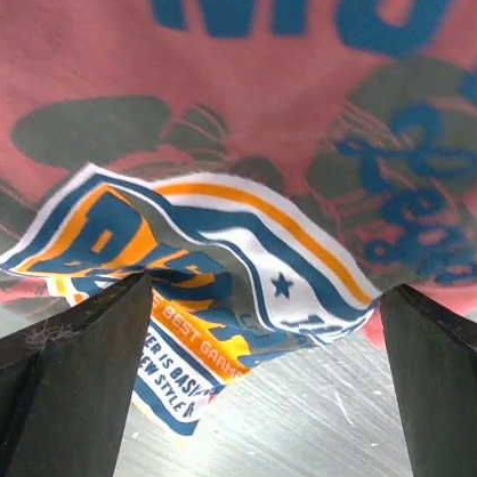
> State the distance between the gripper fingertips and the pink printed garment @ <249, 72>.
7.8 cm
